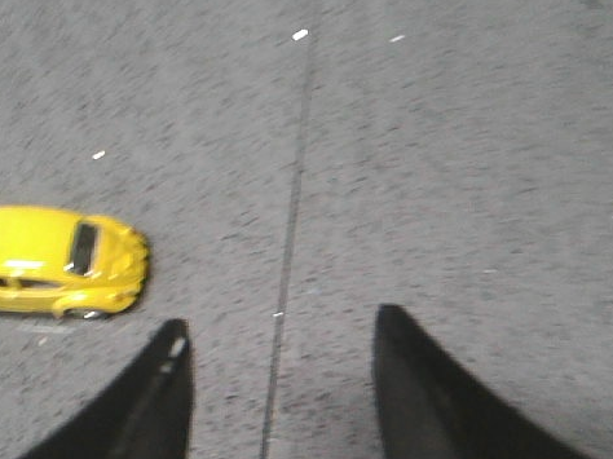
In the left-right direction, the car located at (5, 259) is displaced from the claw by 4.8 inches to the left.
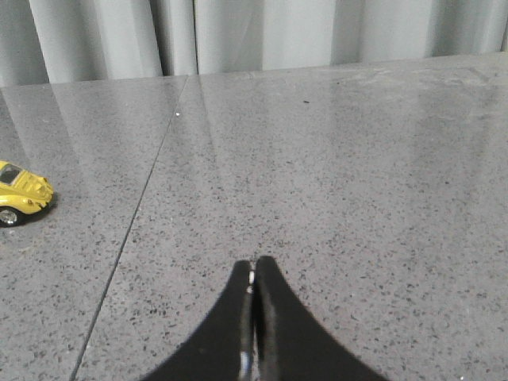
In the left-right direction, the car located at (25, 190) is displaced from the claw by 6.6 inches to the left.
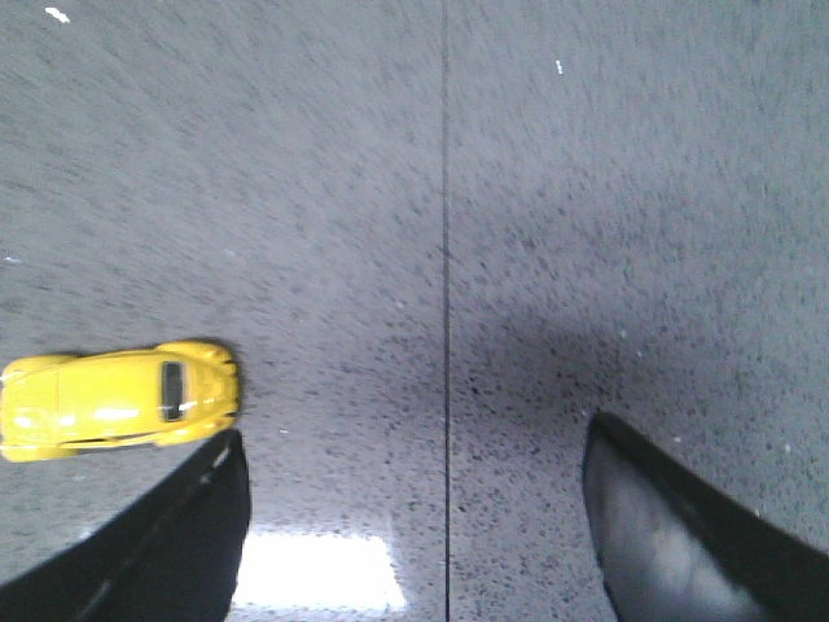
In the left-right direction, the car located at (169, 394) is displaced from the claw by 4.3 inches to the left.
